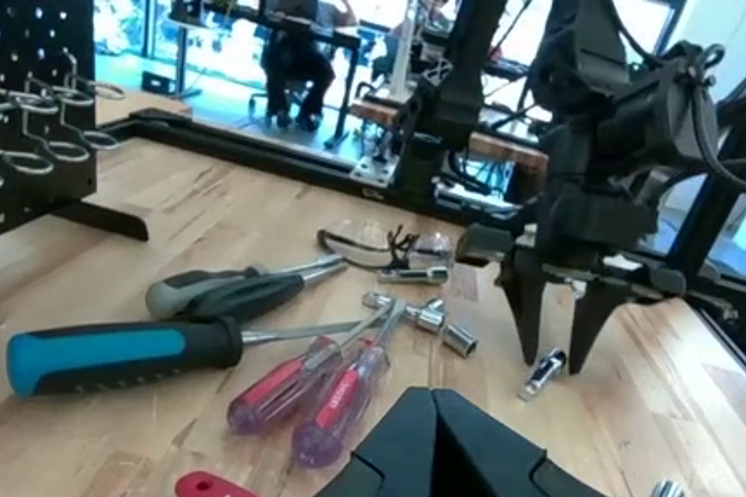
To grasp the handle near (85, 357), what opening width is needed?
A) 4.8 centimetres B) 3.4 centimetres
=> B
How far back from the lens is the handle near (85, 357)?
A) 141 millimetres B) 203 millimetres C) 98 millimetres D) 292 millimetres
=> D
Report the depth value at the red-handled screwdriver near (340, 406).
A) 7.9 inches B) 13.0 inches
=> B
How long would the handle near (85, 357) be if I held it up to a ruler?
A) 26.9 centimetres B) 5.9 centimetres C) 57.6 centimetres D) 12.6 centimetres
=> D
